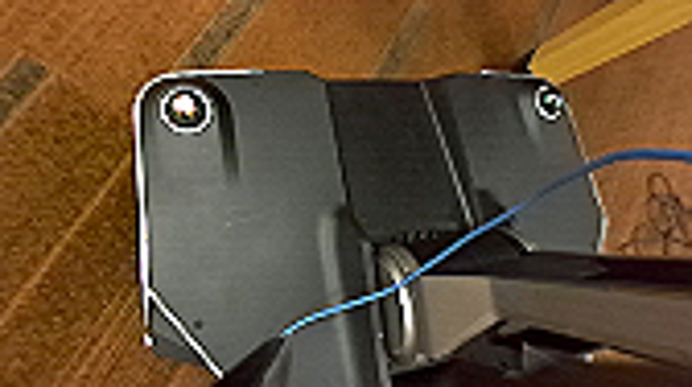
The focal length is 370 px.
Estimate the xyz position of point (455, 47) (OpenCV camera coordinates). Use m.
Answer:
(0.275, -0.369, 0.938)

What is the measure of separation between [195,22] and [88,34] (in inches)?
7.16

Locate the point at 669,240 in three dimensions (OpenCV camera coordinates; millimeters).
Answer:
(989, 144, 1140)

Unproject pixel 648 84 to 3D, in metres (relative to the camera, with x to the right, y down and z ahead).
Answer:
(1.001, -0.362, 1.232)

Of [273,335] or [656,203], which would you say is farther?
[656,203]

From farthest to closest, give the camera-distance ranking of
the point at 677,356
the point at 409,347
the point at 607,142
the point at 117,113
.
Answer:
the point at 607,142 → the point at 117,113 → the point at 409,347 → the point at 677,356

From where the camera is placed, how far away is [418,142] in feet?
1.75

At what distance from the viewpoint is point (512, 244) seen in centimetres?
38.5

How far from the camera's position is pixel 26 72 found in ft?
2.03

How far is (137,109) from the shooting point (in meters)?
0.41

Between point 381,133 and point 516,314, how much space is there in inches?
12.64

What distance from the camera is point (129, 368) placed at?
61.7 centimetres

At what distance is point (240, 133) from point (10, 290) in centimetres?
47.8

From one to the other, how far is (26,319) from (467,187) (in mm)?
700

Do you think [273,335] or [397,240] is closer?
[273,335]

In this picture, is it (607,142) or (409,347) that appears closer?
(409,347)

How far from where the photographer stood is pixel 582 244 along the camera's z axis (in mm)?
570

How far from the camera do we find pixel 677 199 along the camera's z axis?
1.18 m

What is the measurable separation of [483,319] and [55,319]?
25.66 inches

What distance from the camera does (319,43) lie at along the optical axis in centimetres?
80.3

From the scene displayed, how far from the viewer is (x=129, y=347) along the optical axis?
620 mm

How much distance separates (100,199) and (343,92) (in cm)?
45.2

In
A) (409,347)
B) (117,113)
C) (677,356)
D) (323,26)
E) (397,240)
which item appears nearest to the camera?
(677,356)
